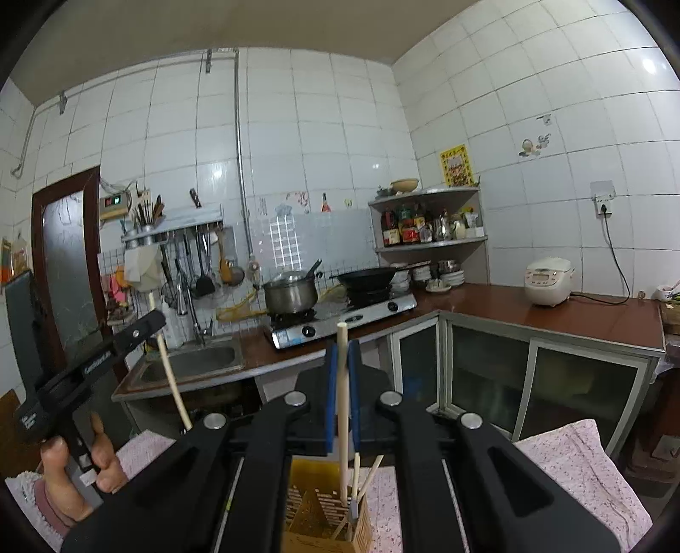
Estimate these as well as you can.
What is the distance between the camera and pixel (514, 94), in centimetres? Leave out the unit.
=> 98.6
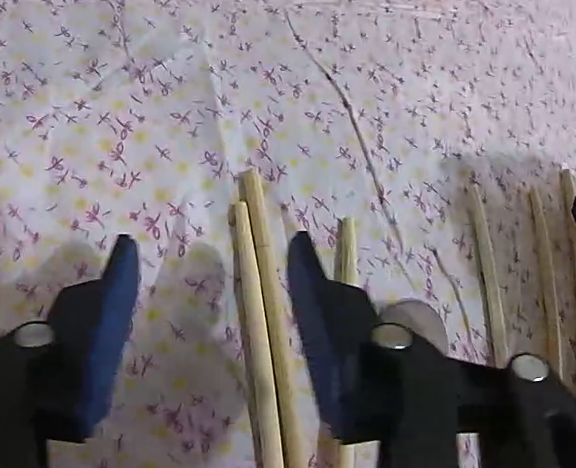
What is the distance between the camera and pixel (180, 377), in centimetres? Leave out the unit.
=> 14.3
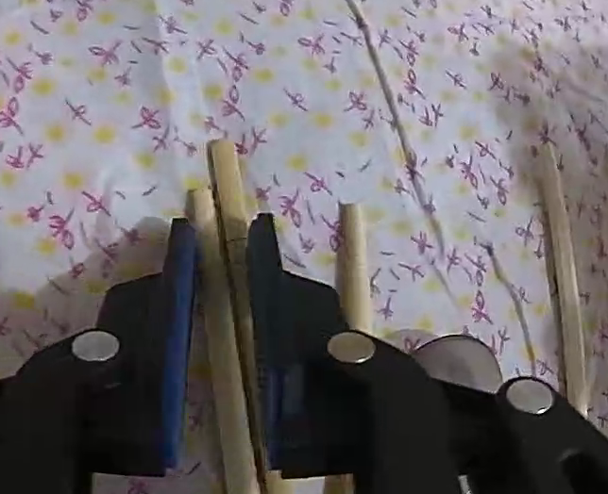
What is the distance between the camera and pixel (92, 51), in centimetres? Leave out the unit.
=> 13.3
